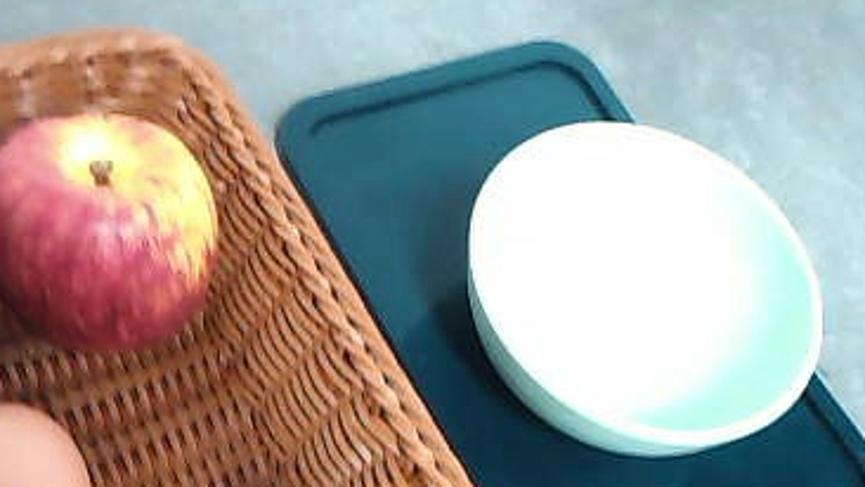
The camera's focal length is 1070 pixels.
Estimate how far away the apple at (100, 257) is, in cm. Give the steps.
True size ≈ 7.5 cm
Edges: (100, 114), (100, 348)
Size in the image = 348 − 114 = 234 px
Depth = focal length × true size / size in the image = 1070 × 7.5 / 234 = 34.3 cm
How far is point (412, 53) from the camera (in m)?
0.504
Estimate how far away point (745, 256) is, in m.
0.439
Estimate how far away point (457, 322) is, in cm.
43.4
